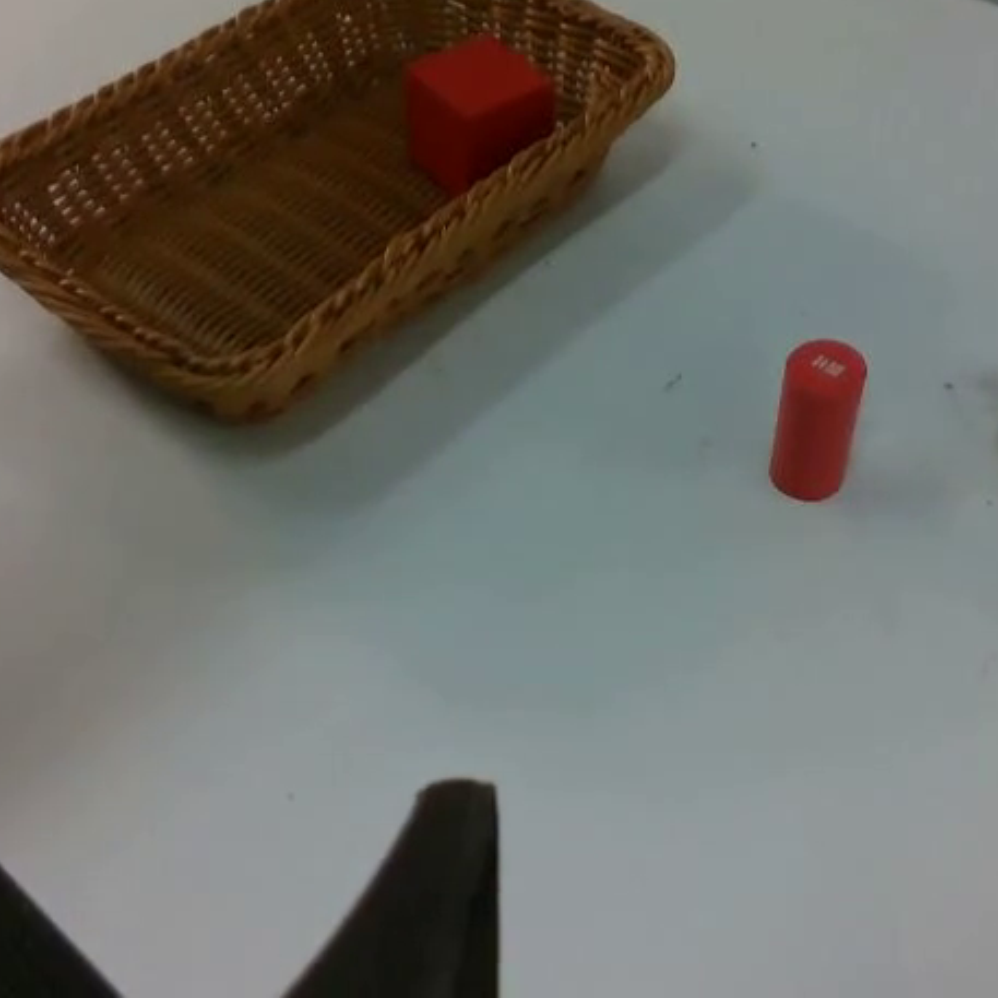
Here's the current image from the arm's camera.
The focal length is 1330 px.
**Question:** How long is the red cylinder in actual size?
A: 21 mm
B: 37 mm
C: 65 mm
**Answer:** C: 65 mm

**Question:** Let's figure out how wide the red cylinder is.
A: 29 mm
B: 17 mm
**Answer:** A: 29 mm

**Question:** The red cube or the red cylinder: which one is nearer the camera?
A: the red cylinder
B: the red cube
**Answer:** A: the red cylinder

